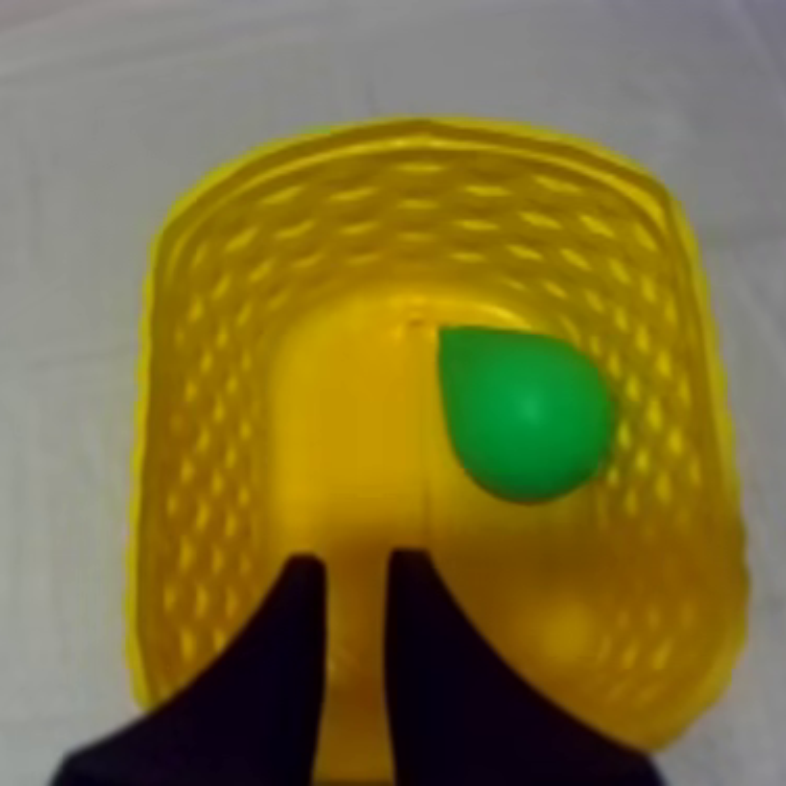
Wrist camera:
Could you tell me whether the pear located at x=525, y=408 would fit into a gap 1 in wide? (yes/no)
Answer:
no
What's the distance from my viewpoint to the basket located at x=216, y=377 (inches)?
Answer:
11.2
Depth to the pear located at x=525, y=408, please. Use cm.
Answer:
28.8
